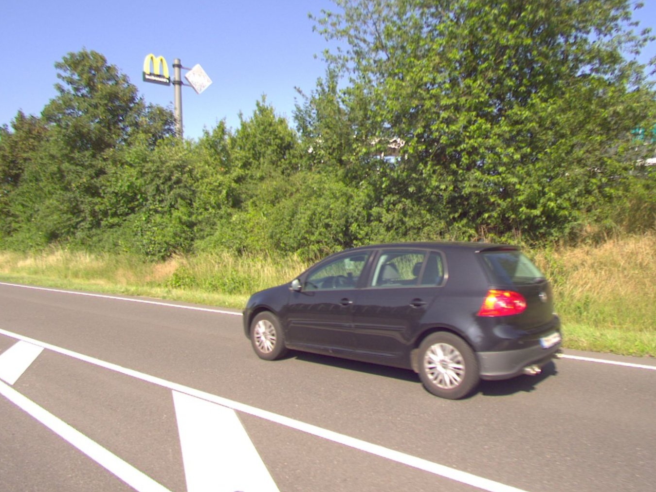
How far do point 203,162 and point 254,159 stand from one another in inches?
193

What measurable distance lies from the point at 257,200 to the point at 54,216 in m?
14.8

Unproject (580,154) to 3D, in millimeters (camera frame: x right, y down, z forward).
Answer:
(5794, -2040, 10842)

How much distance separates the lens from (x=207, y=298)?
13291mm

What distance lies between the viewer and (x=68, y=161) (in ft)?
89.0

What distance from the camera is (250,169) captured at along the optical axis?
20697mm

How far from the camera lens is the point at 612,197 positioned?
1183cm

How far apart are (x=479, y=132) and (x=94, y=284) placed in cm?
1641

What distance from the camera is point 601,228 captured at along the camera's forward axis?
11.1 m

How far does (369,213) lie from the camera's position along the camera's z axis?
14201 millimetres

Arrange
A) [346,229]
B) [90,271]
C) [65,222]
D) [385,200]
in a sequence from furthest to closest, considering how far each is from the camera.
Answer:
[65,222], [90,271], [346,229], [385,200]

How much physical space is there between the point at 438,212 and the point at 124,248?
1613 cm

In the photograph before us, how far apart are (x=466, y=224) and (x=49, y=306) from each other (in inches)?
431

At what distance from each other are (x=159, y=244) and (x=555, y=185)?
16156 mm

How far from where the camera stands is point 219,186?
64.3 ft

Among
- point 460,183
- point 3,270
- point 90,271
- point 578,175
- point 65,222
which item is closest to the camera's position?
point 578,175

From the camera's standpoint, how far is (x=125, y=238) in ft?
77.2

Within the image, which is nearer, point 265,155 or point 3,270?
point 265,155

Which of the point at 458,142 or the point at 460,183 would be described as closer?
the point at 460,183

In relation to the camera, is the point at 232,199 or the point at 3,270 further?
the point at 3,270

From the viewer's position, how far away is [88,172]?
24.7 m

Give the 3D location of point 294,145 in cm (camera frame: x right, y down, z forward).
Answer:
(-138, -412, 2053)

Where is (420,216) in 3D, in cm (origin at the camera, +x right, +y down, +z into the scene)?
(255, -78, 1322)
